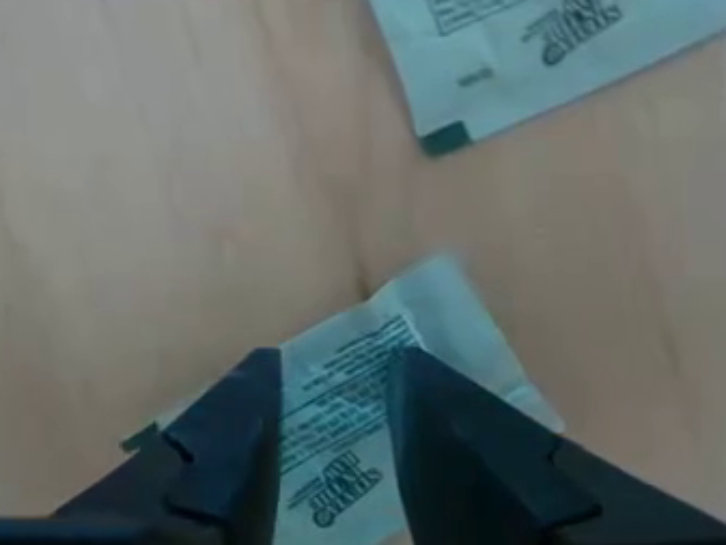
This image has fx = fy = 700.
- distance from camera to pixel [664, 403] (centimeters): 12
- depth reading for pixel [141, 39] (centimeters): 11
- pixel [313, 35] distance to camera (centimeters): 11
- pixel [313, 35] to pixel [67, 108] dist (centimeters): 4
